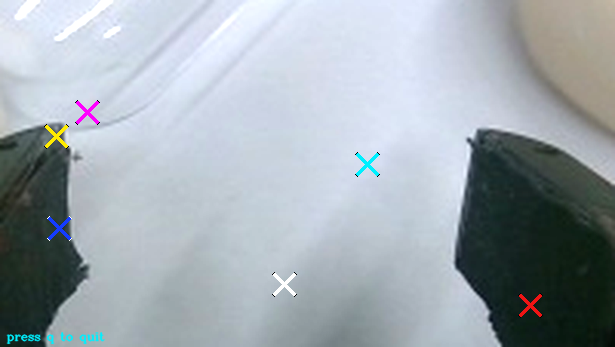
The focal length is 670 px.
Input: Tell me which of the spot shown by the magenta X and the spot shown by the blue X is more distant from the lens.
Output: The spot shown by the magenta X.
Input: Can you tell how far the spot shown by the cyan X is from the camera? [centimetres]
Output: 13.9 centimetres.
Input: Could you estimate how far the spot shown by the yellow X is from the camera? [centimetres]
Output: 8.9 centimetres.
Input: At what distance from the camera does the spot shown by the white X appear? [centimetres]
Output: 12.8 centimetres.
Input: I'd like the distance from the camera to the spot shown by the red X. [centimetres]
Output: 8.5 centimetres.
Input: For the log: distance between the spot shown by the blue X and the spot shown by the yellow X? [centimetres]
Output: 1.3 centimetres.
